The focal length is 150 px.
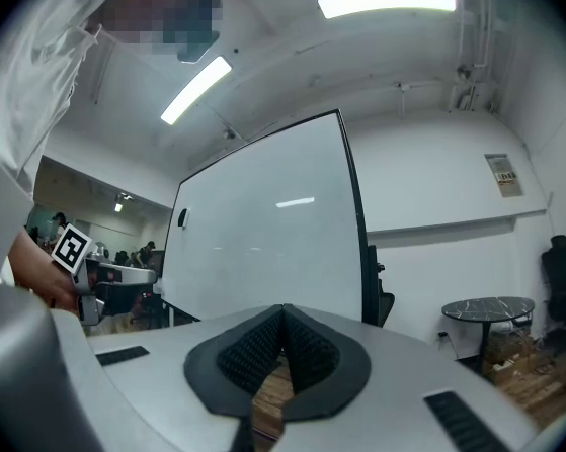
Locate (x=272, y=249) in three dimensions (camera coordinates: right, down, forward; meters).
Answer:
(-0.038, 0.086, 0.557)

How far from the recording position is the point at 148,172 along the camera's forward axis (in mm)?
2546

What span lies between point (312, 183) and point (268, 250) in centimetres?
29.7

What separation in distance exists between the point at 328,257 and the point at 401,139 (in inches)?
83.38

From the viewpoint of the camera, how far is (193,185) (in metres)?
1.05

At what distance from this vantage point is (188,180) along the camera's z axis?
1111 millimetres

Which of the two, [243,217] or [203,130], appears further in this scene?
[203,130]

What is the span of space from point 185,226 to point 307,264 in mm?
894

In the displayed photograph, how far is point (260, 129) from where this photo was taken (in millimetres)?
2398

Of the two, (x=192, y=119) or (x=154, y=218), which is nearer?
(x=192, y=119)

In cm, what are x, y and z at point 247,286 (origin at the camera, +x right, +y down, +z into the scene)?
(-14.2, 24.4, 57.6)

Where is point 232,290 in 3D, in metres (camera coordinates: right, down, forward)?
(-0.221, 0.283, 0.615)

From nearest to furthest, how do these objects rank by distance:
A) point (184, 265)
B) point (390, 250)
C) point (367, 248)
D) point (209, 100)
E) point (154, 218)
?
point (367, 248)
point (184, 265)
point (390, 250)
point (209, 100)
point (154, 218)

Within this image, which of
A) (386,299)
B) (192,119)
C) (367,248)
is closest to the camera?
(367,248)

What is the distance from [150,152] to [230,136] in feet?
6.70

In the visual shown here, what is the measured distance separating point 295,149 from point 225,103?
2.18 meters

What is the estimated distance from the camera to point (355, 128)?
74.01 inches

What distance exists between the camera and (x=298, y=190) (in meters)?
0.57

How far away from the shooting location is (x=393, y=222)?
1387mm

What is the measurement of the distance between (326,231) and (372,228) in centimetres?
130.2

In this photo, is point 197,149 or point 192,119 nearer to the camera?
point 192,119

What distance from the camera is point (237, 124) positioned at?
2276 mm

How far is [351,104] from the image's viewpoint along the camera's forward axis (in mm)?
1692
